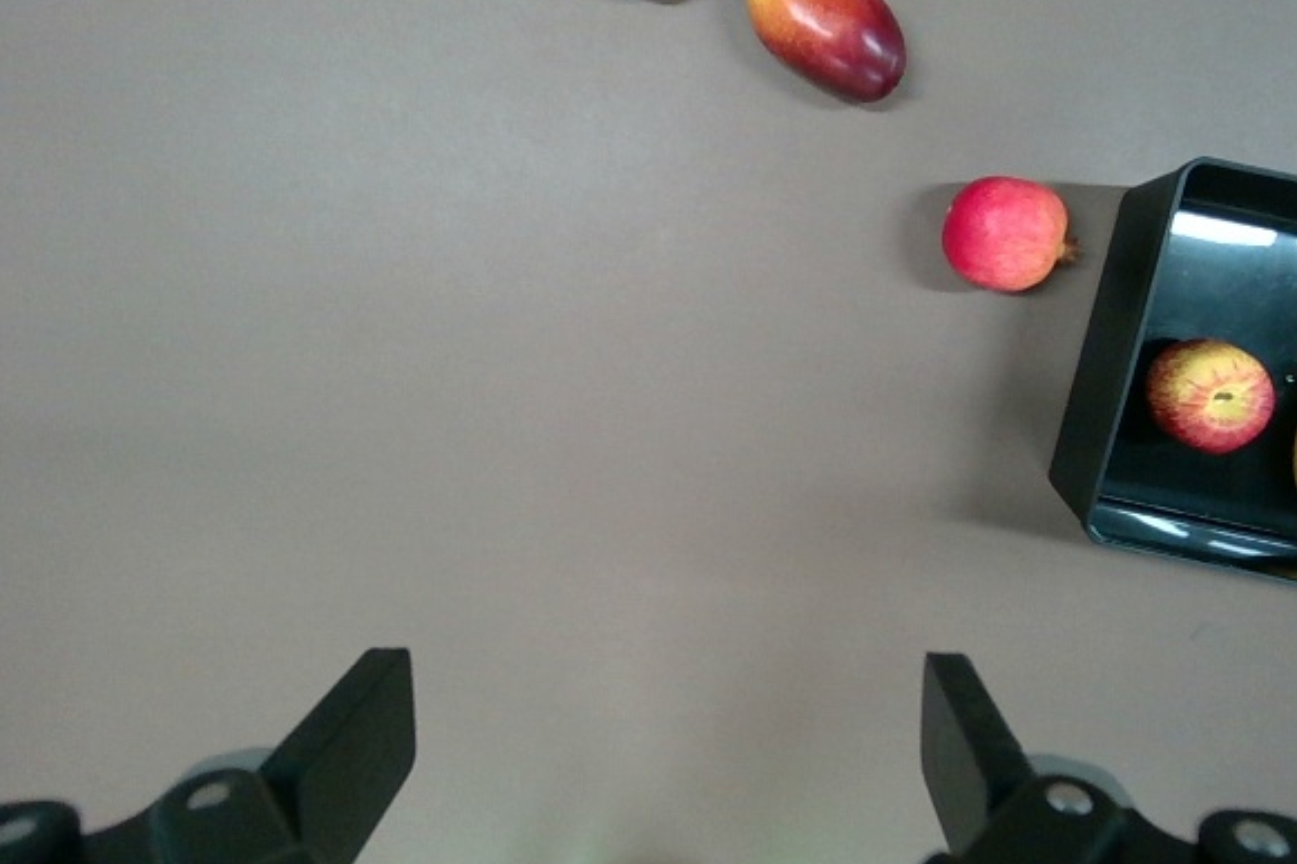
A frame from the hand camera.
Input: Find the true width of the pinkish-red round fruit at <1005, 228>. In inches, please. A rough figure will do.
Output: About 3 inches, judging by the image.
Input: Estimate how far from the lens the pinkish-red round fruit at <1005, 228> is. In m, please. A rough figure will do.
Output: 0.54 metres.
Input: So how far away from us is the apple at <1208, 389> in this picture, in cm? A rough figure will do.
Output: Estimated at 56 centimetres.
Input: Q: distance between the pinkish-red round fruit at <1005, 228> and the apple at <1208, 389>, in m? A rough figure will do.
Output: It comes to 0.17 metres.
